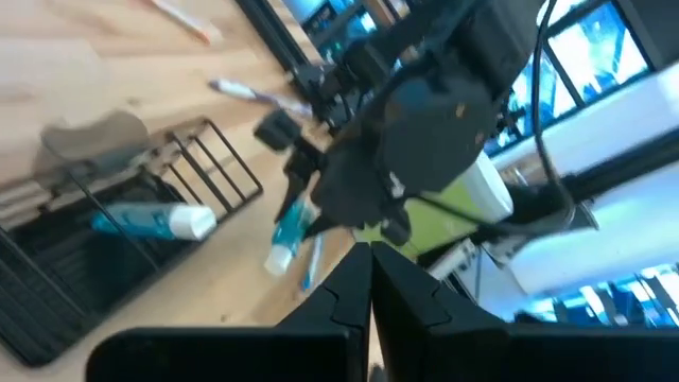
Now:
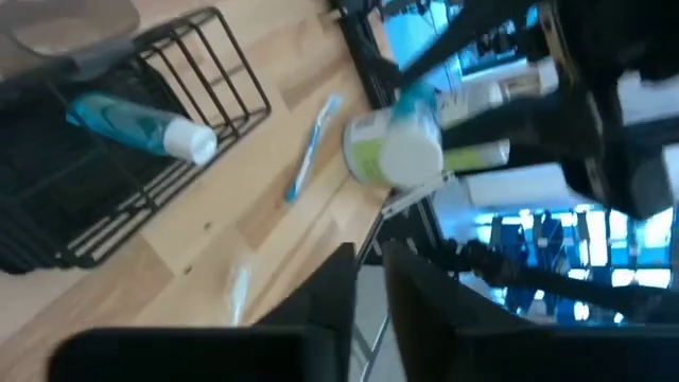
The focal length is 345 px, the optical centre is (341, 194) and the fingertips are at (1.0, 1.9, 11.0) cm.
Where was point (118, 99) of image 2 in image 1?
[134, 203]
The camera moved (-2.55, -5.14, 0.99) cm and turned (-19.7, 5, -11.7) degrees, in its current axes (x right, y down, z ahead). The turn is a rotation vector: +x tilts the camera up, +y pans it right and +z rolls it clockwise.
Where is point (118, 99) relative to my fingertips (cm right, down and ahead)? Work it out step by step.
In image 1: (134, 203)
Lens distortion: small
Corrected for the turn = (134, 203) rotated by (19.7, -5, 11.7) degrees = (88, 25)
Disparity in y = 25 - 99 = -74 px
Pixels from centre = 25 - 194 = -169 px
Depth = (focal length * move down - pixels from centre * move ahead) / disparity = (345 * (-5.14) - (-169) * 0.99) / (-74) = (-1773.3 - (-167.31)) / (-74) = -1605.99 / (-74) = 21.7 cm
Right of the camera ≈ -14.3 cm
Down from the camera ≈ -6.0 cm
From the fingertips = (right, down, depth) - fingertips = (-14.3, -6.0, 21.7) - (1.0, 1.9, 11.0) = (-15.3, -7.9, 10.7) cm
Between the fingers? no
